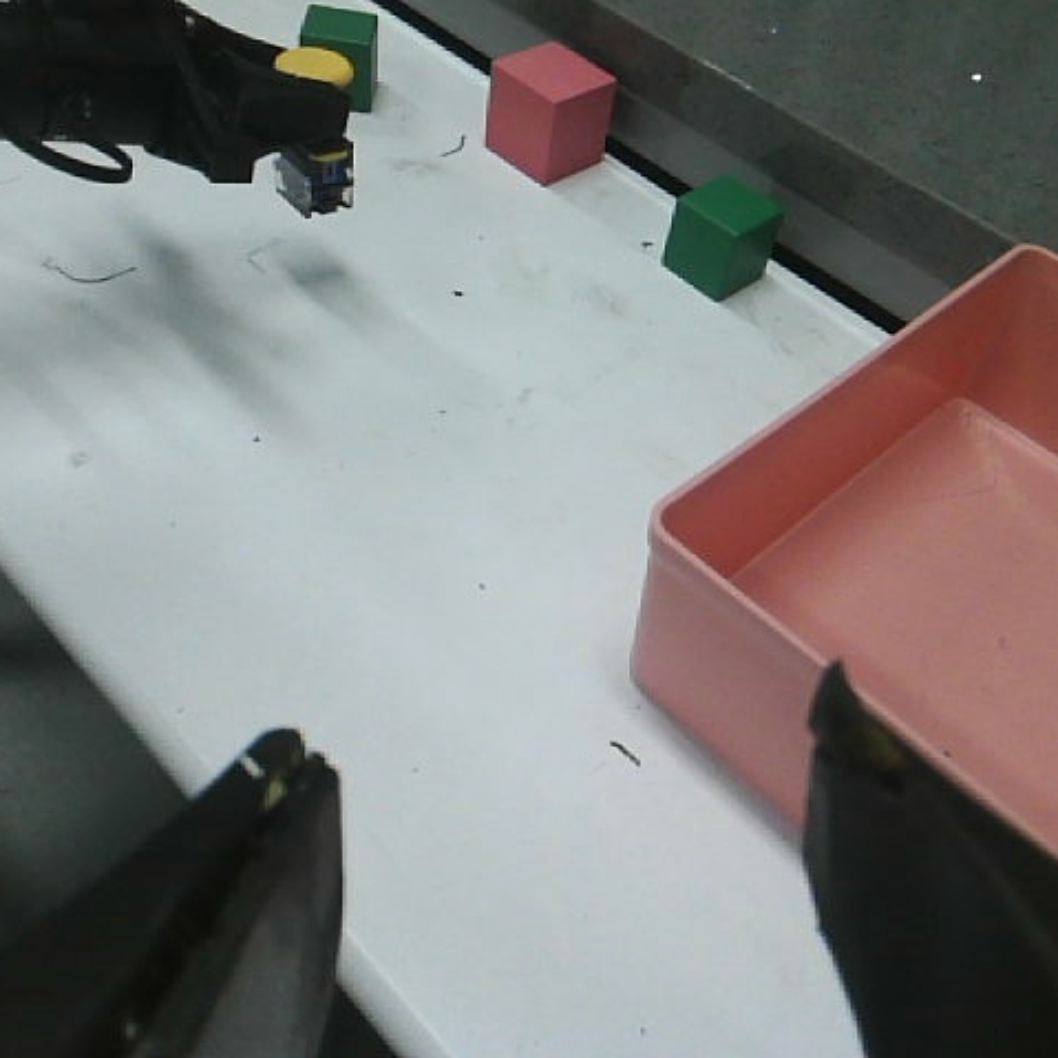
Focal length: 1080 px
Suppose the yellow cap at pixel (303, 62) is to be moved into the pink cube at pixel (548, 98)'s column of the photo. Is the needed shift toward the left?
no
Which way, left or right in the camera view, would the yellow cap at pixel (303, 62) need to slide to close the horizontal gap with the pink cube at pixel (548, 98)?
right
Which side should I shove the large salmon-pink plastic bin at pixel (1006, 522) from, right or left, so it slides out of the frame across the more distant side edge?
right
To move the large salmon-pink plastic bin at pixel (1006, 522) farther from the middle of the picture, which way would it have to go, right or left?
right
